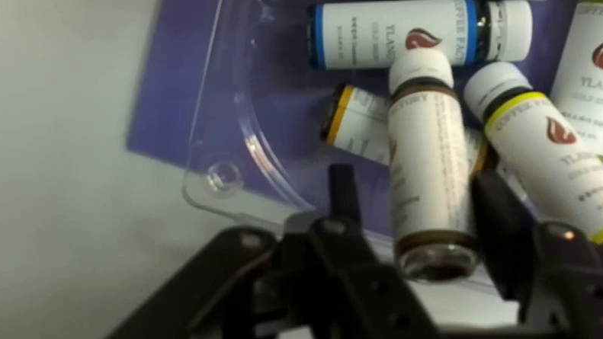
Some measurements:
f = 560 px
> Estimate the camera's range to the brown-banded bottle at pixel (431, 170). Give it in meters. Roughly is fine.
Estimated at 0.16 m.
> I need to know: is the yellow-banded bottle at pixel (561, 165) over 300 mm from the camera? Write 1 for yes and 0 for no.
0
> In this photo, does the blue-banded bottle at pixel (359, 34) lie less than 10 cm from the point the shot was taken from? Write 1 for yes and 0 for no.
0
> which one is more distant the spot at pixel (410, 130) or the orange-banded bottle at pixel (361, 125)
The orange-banded bottle at pixel (361, 125) is the farther one.
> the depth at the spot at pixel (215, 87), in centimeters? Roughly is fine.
Depth: 23 cm.
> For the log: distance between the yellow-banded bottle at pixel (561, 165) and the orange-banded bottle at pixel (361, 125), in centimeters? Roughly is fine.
My estimate is 7 cm.
